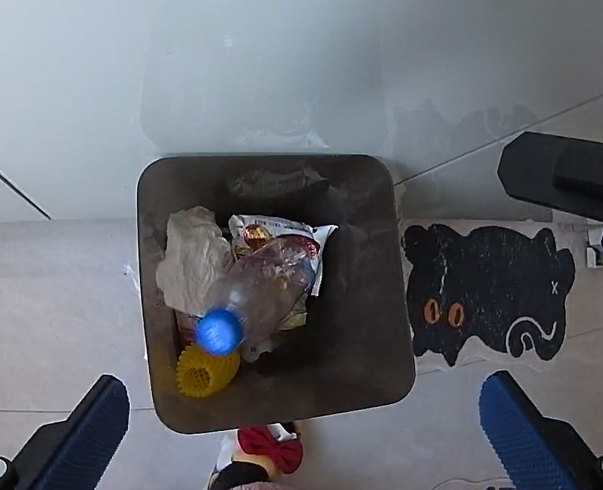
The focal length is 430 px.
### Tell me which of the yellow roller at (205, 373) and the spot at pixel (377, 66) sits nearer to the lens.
the spot at pixel (377, 66)

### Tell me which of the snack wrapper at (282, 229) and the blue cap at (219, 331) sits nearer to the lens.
the blue cap

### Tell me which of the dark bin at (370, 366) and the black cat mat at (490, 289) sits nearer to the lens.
the dark bin

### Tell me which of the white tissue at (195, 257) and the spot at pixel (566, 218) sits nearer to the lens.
the white tissue at (195, 257)

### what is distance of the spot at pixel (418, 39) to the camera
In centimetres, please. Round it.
17 centimetres

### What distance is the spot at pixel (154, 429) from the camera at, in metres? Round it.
0.58 metres

